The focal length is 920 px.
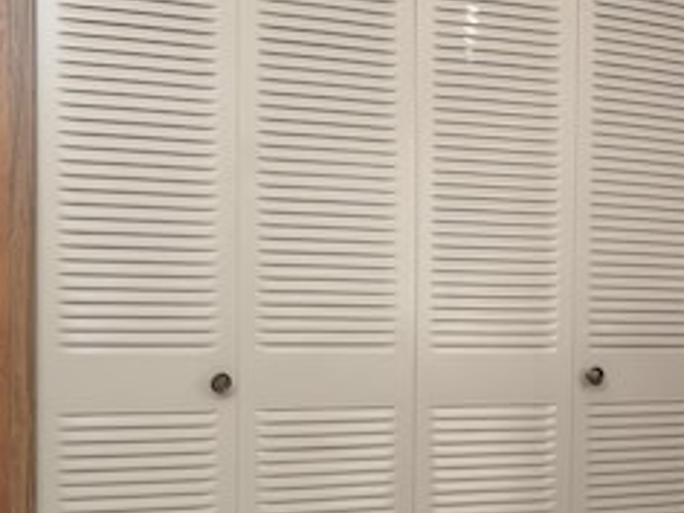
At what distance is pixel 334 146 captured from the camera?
196 centimetres

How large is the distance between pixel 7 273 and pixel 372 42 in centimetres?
90

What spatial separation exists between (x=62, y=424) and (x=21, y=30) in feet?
2.39

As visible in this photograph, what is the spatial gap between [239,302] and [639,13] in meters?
1.19

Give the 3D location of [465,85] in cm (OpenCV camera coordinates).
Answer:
(24, -35, 212)

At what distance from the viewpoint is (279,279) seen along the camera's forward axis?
6.13 ft

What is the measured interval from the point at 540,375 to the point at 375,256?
484 millimetres

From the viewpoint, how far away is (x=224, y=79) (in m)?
1.83

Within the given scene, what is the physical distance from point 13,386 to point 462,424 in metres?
0.98

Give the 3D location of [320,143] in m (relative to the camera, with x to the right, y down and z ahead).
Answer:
(-0.06, -0.22, 1.94)

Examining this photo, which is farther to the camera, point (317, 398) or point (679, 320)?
point (679, 320)

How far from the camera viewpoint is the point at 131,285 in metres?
1.71

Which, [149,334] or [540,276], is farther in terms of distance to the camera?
[540,276]

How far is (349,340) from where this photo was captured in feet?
6.38

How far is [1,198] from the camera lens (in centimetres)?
161

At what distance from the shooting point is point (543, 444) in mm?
2158

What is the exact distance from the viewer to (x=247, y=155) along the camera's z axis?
185 cm

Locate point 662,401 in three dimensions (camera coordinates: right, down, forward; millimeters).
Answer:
(718, 349, 2326)

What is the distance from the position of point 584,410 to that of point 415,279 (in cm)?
52

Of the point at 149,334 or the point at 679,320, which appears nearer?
the point at 149,334

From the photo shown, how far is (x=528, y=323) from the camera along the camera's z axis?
2.17 m
